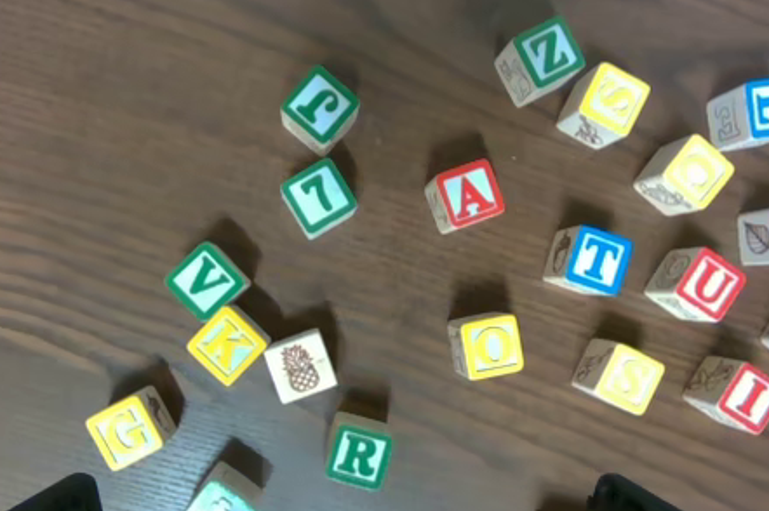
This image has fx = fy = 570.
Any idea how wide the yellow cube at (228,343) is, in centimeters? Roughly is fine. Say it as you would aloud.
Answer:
Three centimetres.
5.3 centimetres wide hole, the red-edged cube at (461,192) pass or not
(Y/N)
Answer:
Y.
